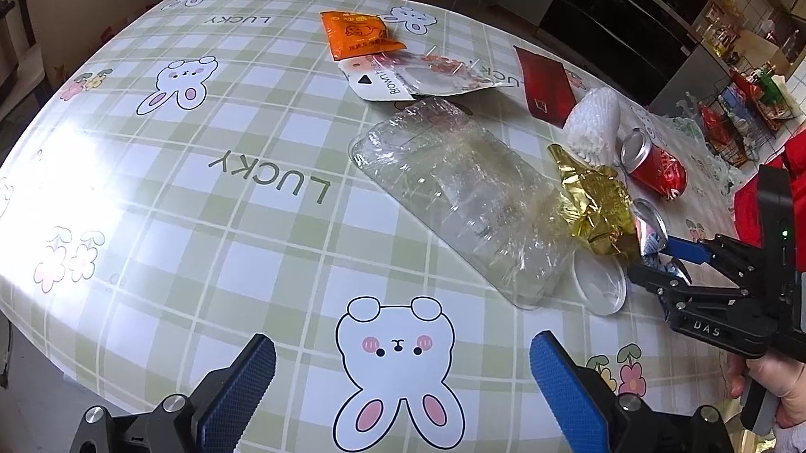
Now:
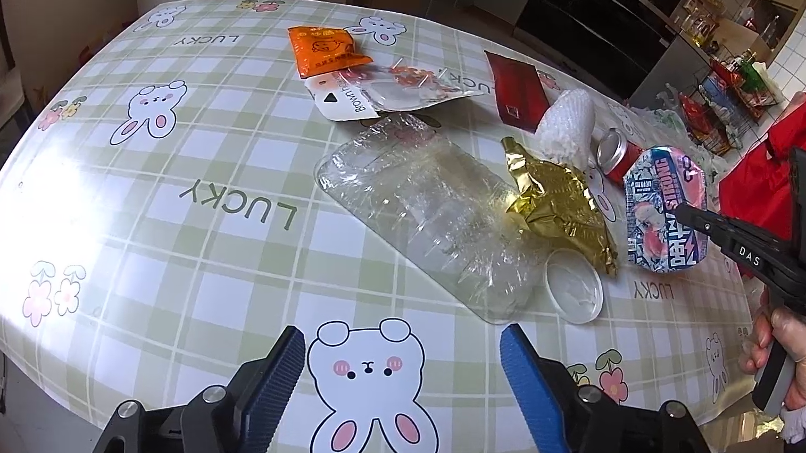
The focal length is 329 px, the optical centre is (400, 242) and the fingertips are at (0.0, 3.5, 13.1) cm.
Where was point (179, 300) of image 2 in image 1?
[203, 269]
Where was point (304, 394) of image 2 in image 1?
[330, 370]
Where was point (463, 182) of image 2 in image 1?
[497, 167]
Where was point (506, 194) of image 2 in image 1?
[538, 182]
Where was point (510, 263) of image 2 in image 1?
[542, 249]
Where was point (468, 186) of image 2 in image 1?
[502, 171]
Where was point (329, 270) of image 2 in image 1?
[362, 245]
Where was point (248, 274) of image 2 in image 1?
[278, 245]
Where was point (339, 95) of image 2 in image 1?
[374, 78]
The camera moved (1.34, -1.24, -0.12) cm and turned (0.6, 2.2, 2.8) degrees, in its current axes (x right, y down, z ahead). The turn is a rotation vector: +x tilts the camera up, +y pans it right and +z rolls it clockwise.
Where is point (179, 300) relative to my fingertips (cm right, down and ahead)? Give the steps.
In image 1: (203, 269)
Lens distortion: too large to triangulate
Depth by eye ≈ 17.0 cm
Right of the camera ≈ -13.9 cm
Down from the camera ≈ 3.7 cm
From the fingertips = (right, down, depth) - fingertips = (-13.9, 3.7, 17.0) - (0.0, 3.5, 13.1) = (-13.9, 0.2, 3.9) cm
Would closing now pinch that exact spot? no
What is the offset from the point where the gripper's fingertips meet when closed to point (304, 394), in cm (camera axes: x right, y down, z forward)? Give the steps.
In image 1: (330, 370)
Lens distortion: too large to triangulate
Depth by eye ≈ 16.6 cm
Right of the camera ≈ -5.4 cm
Down from the camera ≈ 8.6 cm
From the fingertips = (right, down, depth) - fingertips = (-5.4, 8.6, 16.6) - (0.0, 3.5, 13.1) = (-5.4, 5.1, 3.5) cm
Would closing now pinch that exact spot? no
